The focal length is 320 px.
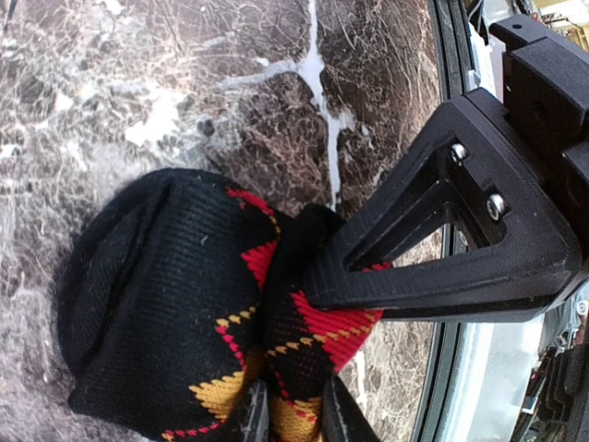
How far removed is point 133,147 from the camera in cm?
8.2

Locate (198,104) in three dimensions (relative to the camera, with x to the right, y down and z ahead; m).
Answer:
(-0.031, -0.038, 0.094)

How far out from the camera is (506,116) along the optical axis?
3.03 inches

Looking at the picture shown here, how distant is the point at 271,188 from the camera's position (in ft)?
0.36

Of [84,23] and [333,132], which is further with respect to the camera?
[333,132]

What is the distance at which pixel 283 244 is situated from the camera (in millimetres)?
97

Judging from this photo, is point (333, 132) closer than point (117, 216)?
No

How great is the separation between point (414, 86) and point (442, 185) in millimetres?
106

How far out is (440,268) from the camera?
0.08 m

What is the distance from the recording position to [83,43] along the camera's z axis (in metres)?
0.07

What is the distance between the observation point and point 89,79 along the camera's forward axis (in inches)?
2.86

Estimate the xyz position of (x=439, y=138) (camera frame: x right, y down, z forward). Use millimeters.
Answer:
(45, -25, 88)

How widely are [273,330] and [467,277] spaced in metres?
0.06

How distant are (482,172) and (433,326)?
141mm

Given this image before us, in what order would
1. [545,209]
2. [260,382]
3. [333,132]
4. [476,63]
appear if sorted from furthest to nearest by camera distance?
1. [476,63]
2. [333,132]
3. [260,382]
4. [545,209]

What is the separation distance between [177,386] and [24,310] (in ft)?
0.16

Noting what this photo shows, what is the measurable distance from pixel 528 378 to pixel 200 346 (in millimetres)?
663

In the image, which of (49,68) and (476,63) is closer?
(49,68)

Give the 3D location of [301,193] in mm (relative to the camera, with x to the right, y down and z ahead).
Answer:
(3, -10, 119)

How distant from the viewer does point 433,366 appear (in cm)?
18.8

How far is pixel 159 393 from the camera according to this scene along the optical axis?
7.2 cm

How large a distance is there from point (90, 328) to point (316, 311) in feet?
0.21

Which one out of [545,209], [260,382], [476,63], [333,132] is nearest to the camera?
[545,209]
